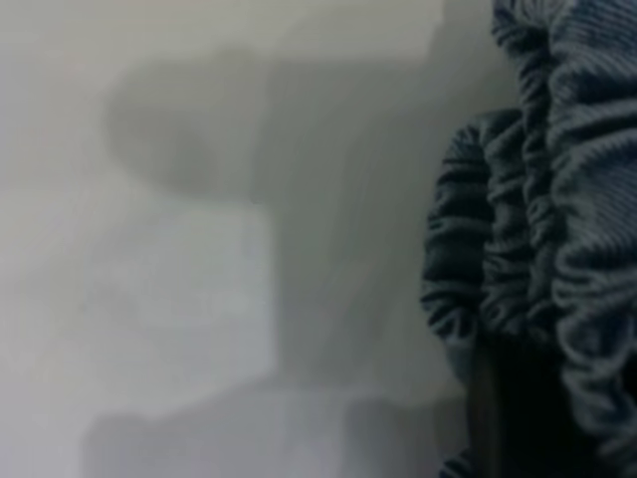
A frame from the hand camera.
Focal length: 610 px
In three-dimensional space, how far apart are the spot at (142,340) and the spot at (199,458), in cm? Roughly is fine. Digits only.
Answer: 3
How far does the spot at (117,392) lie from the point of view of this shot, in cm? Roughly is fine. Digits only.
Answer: 13
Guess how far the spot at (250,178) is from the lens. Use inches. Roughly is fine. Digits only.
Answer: 5
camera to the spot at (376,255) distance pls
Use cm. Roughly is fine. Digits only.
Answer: 13
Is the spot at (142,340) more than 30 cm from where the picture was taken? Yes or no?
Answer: no
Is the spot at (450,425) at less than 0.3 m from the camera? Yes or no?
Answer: yes
